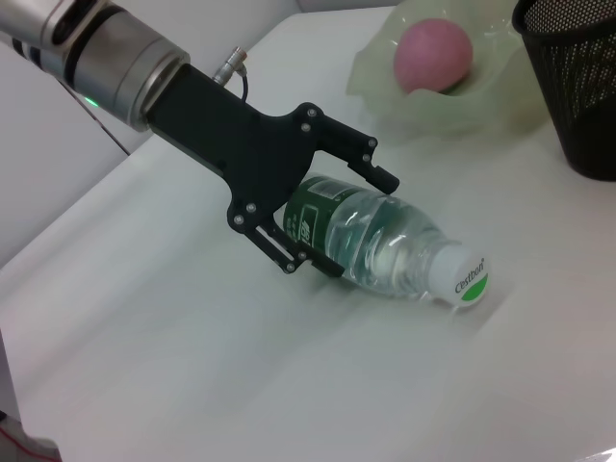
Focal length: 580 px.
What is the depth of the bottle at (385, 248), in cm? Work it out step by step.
True span ≈ 5.6 cm
Edges: (365, 287), (409, 205)
Span in pixels = sqrt((409 - 365)^2 + (287 - 205)^2) = 93 px
Depth = focal length * true span / span in pixels = 580 * 5.6 / 93 = 34.9 cm
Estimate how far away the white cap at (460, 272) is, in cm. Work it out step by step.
True span ≈ 3.1 cm
Edges: (448, 302), (470, 250)
Span in pixels = sqrt((470 - 448)^2 + (302 - 250)^2) = 56 px
Depth = focal length * true span / span in pixels = 580 * 3.1 / 56 = 32.1 cm
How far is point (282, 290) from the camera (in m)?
0.440
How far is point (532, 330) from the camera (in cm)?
30.4
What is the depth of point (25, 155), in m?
0.799
